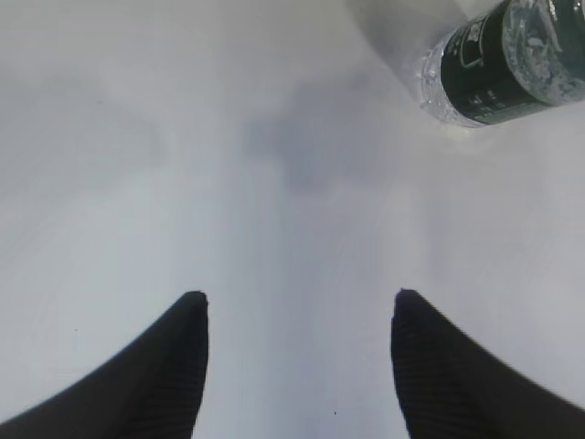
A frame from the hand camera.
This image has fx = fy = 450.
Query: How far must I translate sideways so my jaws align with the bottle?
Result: 8.8 cm right
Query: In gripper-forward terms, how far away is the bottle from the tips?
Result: 9.5 cm
